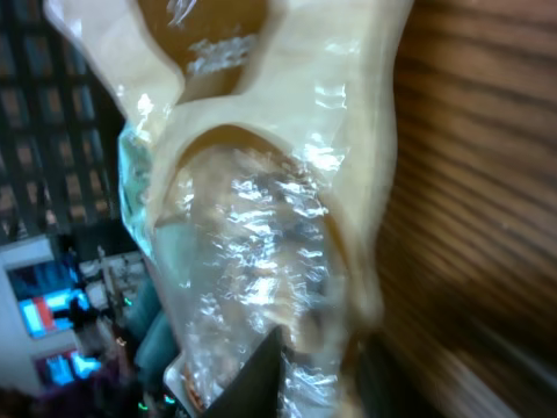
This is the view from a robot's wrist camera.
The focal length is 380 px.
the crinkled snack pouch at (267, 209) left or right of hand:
Left.
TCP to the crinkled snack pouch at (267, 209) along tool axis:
0.7 in.
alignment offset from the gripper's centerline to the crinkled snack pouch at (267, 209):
0.5 in to the left; 1.2 in up.
